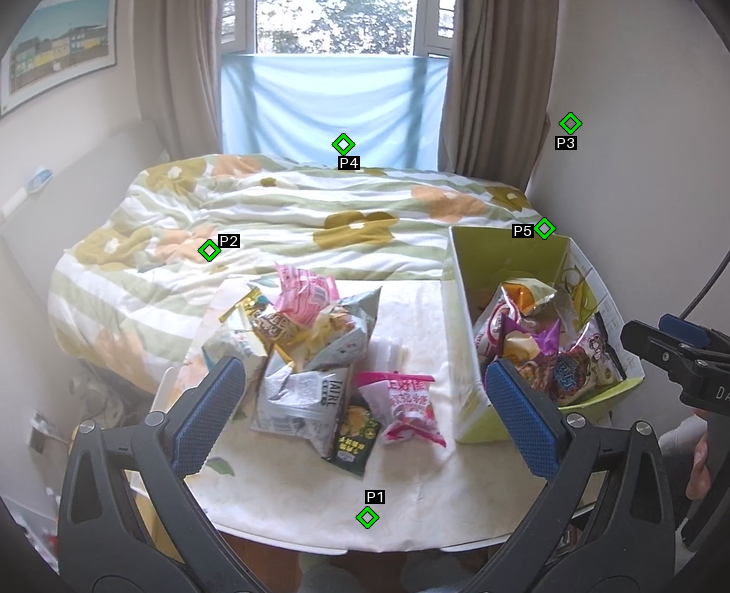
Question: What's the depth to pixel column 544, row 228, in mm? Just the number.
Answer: 1030

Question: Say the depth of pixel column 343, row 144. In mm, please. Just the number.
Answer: 1406

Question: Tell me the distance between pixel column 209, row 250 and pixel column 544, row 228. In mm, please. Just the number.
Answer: 1348

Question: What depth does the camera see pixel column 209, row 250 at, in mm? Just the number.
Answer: 912

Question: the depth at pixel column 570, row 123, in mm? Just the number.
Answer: 863

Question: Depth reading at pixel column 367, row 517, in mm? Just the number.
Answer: 274

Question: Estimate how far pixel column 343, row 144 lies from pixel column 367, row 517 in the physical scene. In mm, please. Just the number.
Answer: 1588

